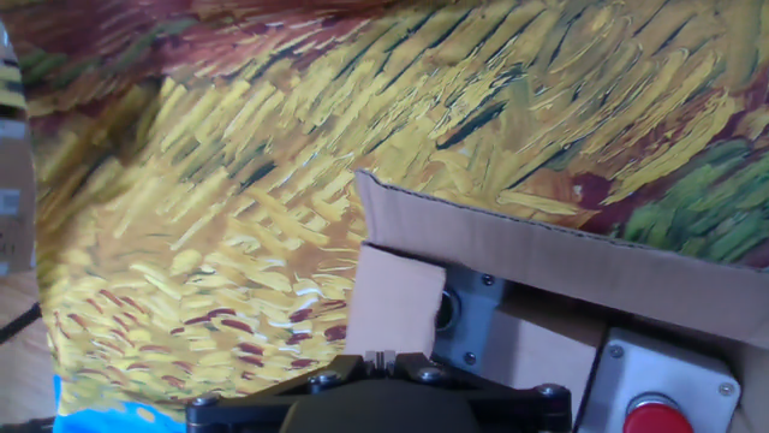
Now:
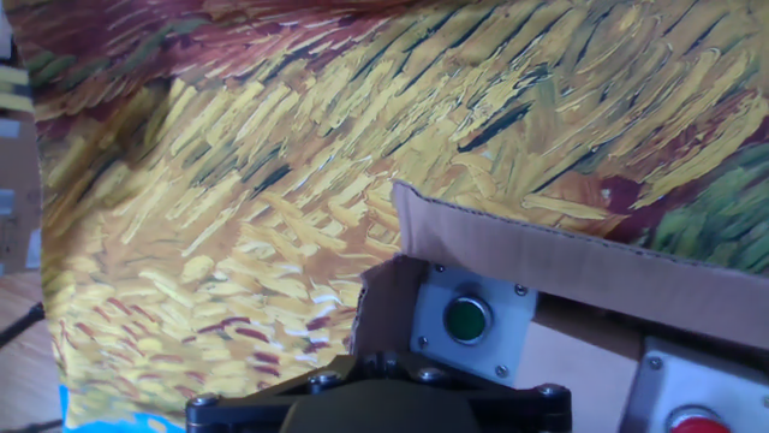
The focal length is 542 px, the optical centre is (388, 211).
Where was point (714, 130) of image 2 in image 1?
[682, 128]
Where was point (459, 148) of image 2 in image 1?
[437, 145]
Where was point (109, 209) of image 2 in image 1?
[102, 204]
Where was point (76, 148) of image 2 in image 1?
[68, 144]
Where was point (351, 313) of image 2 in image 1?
[333, 306]
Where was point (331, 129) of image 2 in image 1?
[314, 127]
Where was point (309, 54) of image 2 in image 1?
[294, 54]
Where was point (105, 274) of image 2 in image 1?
[97, 267]
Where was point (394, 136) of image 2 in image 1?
[375, 133]
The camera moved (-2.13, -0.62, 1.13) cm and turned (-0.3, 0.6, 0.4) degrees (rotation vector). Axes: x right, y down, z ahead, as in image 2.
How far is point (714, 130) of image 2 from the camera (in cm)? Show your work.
Match in image 1: (682, 128)
Lens distortion: small
Corrected for the turn = (682, 128) rotated by (0.3, -0.6, -0.4) degrees = (674, 124)
Shift in x = 674 − 714 = -40 px
Pixels from centre = 674 − 388 = 286 px
Depth = (focal length × move right − pixels from centre × move ahead) ÷ shift = (542 × (-2.13) − 286 × 1.13) ÷ (-40) = (-1154.46 − 323.18) ÷ (-40) = -1477.64 ÷ (-40) = 36.9 cm
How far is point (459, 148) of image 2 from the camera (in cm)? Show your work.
Match in image 1: (437, 145)
Lens distortion: small
Corrected for the turn = (437, 145) rotated by (0.3, -0.6, -0.4) degrees = (431, 142)
Shift in x = 431 − 459 = -28 px
Pixels from centre = 431 − 388 = 43 px
Depth = (focal length × move right − pixels from centre × move ahead) ÷ shift = (542 × (-2.13) − 43 × 1.13) ÷ (-28) = (-1154.46 − 48.59) ÷ (-28) = -1203.05 ÷ (-28) = 43.0 cm
